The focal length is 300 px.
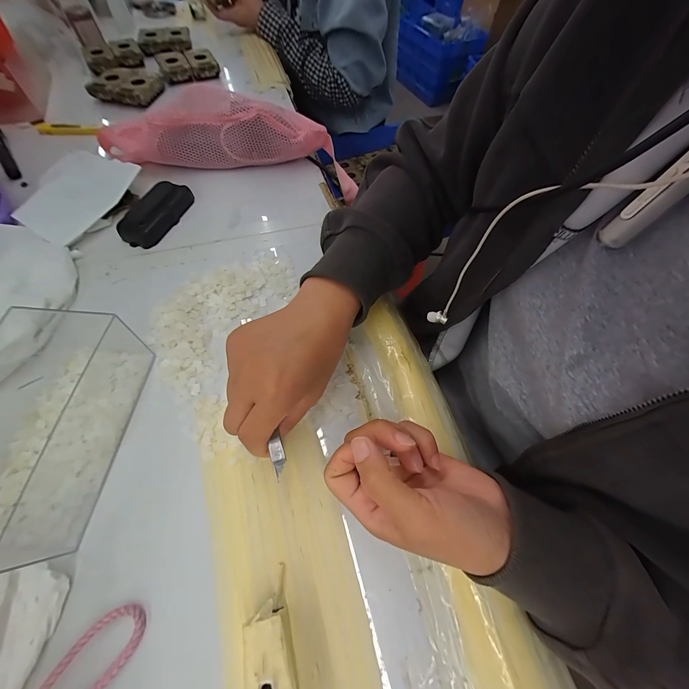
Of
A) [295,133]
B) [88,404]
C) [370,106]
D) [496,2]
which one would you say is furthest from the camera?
[496,2]

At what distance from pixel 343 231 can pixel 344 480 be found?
0.23 metres

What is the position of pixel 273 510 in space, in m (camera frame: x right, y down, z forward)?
(-0.059, 0.138, 0.248)

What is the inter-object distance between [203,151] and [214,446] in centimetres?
41.1

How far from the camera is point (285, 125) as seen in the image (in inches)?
16.32

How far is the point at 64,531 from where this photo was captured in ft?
0.76

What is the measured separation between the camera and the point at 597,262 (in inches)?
7.42

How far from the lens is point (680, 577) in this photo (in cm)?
16.4

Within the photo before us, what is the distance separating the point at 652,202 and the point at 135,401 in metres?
0.40

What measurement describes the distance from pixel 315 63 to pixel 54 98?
51.1 centimetres

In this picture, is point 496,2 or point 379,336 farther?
point 496,2

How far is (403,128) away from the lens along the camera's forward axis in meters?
0.32

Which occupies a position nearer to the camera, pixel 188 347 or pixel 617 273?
pixel 617 273

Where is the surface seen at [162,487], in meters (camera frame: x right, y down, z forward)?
(-0.156, 0.123, 0.256)

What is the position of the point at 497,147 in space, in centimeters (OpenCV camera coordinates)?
(11.7, -15.1, 22.8)

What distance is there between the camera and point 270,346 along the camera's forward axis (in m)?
0.23

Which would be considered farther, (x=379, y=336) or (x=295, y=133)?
(x=295, y=133)

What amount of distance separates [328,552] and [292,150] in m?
0.50

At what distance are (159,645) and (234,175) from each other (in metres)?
0.53

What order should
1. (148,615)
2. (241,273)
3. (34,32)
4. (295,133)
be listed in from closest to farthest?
(148,615)
(241,273)
(295,133)
(34,32)

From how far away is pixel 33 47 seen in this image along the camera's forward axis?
1.739ft

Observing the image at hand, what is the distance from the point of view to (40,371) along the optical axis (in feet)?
0.96

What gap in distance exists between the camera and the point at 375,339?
322 mm
